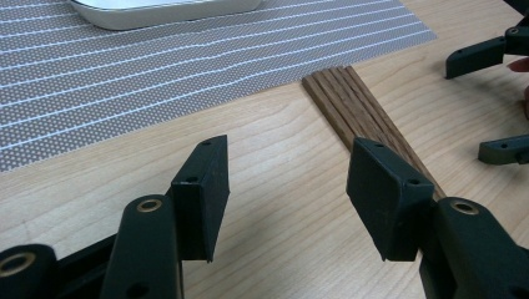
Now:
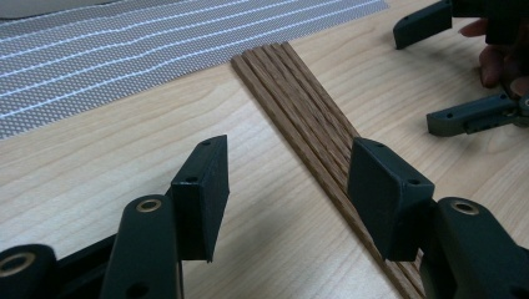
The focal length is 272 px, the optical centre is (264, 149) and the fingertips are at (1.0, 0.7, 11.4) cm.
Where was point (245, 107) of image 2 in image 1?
[315, 123]
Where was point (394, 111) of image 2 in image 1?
[446, 137]
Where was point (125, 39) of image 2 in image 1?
[210, 53]
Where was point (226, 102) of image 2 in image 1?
[299, 117]
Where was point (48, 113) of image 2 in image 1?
[127, 124]
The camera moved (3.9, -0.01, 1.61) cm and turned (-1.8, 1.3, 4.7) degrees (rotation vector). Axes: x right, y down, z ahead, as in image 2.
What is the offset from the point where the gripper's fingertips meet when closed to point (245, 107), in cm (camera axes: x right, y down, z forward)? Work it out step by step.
Same point in image 1: (315, 123)
Lens distortion: small
Without the rotation = (315, 123) rotated by (1.8, -1.3, -4.7) degrees = (306, 111)
Parallax in x = 306 − 245 = 61 px
Pixels from centre = 306 − 264 = 42 px
Depth = (focal length × move right − pixels from centre × move ahead) ÷ parallax = (272 × 3.9 − 42 × 1.61) ÷ 61 = (1060.8 − 67.62) ÷ 61 = 993.18 ÷ 61 = 16.3 cm
Right of the camera = (x − centre x) × depth ÷ focal length = (245 − 264) × 16.3 ÷ 272 = -1.1 cm
Down from the camera = (y − centre y) × depth ÷ focal length = (107 − 149) × 16.3 ÷ 272 = -2.5 cm
Offset = (right, down, depth) − fingertips = (-1.1, -2.5, 16.3) − (1.0, 0.7, 11.4) = (-2.1, -3.2, 4.9) cm
Would the fingertips close on that exact spot? no
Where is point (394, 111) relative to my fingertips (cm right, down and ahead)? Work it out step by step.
Same point in image 1: (446, 137)
Lens distortion: small
Without the rotation = (446, 137) rotated by (1.8, -1.3, -4.7) degrees = (436, 114)
Parallax in x = 436 − 394 = 42 px
Pixels from centre = 436 − 264 = 172 px
Depth = (focal length × move right − pixels from centre × move ahead) ÷ parallax = (272 × 3.9 − 172 × 1.61) ÷ 42 = (1060.8 − 276.92) ÷ 42 = 783.88 ÷ 42 = 18.7 cm
Right of the camera ≈ 9.0 cm
Down from the camera ≈ -2.7 cm
Offset = (right, down, depth) − fingertips = (9.0, -2.7, 18.7) − (1.0, 0.7, 11.4) = (8.0, -3.4, 7.3) cm
Would the fingertips close on that exact spot? no
